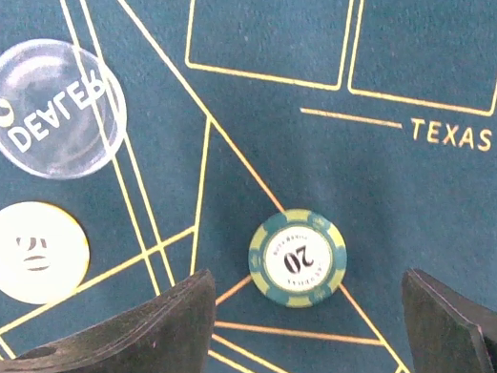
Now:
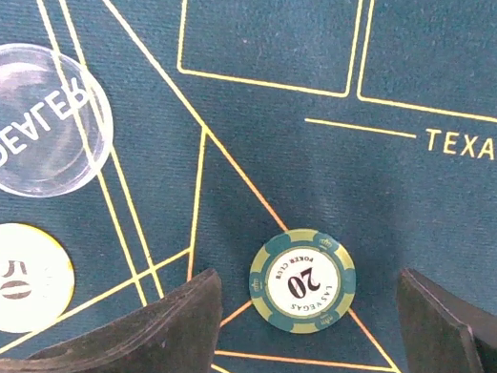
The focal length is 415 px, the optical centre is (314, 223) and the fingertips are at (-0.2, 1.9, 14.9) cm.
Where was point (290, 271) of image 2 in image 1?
[286, 248]
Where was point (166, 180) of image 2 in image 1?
[174, 164]
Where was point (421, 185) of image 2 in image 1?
[406, 171]
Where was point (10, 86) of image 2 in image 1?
[35, 77]
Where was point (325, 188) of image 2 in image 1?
[319, 172]
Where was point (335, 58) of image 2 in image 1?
[328, 54]
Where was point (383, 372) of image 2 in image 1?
[373, 345]
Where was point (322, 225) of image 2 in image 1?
[316, 206]
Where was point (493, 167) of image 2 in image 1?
[473, 155]
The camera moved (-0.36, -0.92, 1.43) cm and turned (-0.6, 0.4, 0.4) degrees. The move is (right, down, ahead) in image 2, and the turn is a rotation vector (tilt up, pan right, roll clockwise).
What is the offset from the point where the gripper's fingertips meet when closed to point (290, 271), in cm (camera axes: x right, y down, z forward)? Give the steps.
Match in image 1: (286, 248)
Lens distortion: small
With the camera's turn undone = (286, 248) rotated by (0.6, -0.4, -0.4) degrees = (283, 244)
Parallax in y = 244 - 271 = -27 px
Pixels from centre = 244 - 223 = 21 px
Depth = (focal length * move down - pixels from centre * move ahead) / parallax = (415 * (-0.92) - 21 * 1.43) / (-27) = (-381.8 - 30.03) / (-27) = -411.83 / (-27) = 15.3 cm
Right of the camera = (x - centre x) * depth / focal length = (290 - 314) * 15.3 / 415 = -0.9 cm
Down from the camera = (y - centre y) * depth / focal length = (271 - 223) * 15.3 / 415 = 1.8 cm
Offset = (right, down, depth) - fingertips = (-0.9, 1.8, 15.3) - (-0.2, 1.9, 14.9) = (-0.7, -0.1, 0.4) cm
Would closing now pinch that exact spot? yes
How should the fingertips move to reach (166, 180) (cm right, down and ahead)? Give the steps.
Match in image 1: (174, 164)
Lens distortion: small
With the camera's turn undone = (174, 164) rotated by (0.6, -0.4, -0.4) degrees = (170, 160)
Parallax in y = 160 - 180 = -20 px
Pixels from centre = 160 - 223 = -63 px
Depth = (focal length * move down - pixels from centre * move ahead) / parallax = (415 * (-0.92) - (-63) * 1.43) / (-20) = (-381.8 - (-90.09)) / (-20) = -291.71 / (-20) = 14.6 cm
Right of the camera = (x - centre x) * depth / focal length = (166 - 314) * 14.6 / 415 = -5.2 cm
Down from the camera = (y - centre y) * depth / focal length = (180 - 223) * 14.6 / 415 = -1.5 cm
Offset = (right, down, depth) - fingertips = (-5.2, -1.5, 14.6) - (-0.2, 1.9, 14.9) = (-5.0, -3.4, -0.3) cm
Would closing now pinch that exact spot? no
